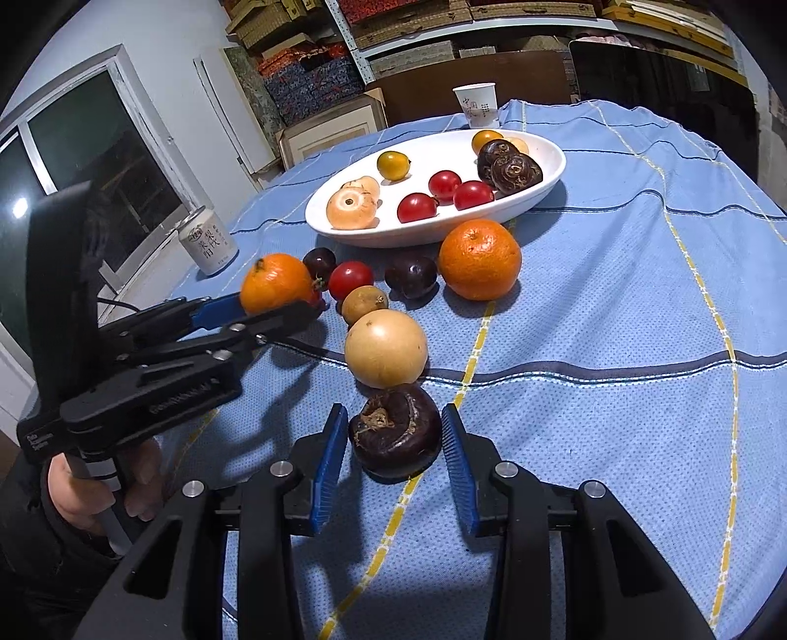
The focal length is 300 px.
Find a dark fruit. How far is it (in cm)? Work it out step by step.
Position in the image: (397, 432)
Edge pixels: (354, 452), (439, 415)
Apparent span = sqrt((439 - 354)^2 + (452 - 415)^2) = 93 px
Actual span: about 3.6 cm
Distance = focal length * actual span / apparent span = 300 * 3.6 / 93 = 11.6 cm
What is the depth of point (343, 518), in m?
0.117
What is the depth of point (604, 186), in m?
0.210
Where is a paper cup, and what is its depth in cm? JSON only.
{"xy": [476, 98], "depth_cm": 36.5}
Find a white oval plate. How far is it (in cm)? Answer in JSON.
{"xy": [449, 149], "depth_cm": 32.9}
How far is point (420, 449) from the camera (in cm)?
10.9
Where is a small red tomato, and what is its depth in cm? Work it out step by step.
Position in the image: (353, 274)
Edge pixels: (328, 288), (368, 267)
Apparent span = sqrt((368 - 328)^2 + (288 - 267)^2) = 45 px
Actual span: about 3.0 cm
Distance = focal length * actual span / apparent span = 300 * 3.0 / 45 = 20.0 cm
